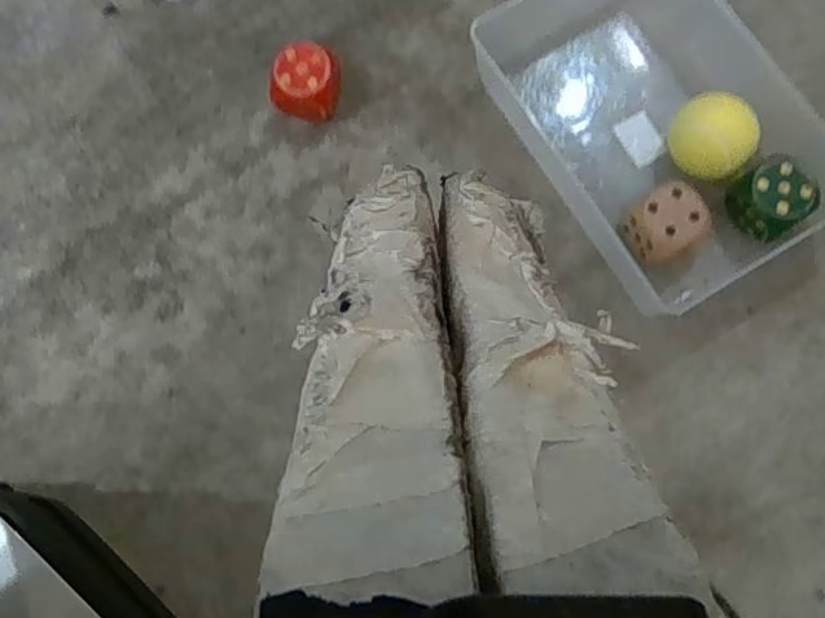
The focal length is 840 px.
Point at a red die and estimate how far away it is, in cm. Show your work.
Pixel: (306, 80)
Edges: (297, 119), (315, 43)
Apparent size = √((315 − 297)² + (119 − 43)²) = 78 px
Actual size ≈ 6.2 cm
Depth = focal length × actual size / apparent size = 840 × 6.2 / 78 = 66.8 cm
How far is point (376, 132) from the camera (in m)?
0.704
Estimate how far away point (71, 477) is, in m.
0.653
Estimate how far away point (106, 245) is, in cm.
69.8
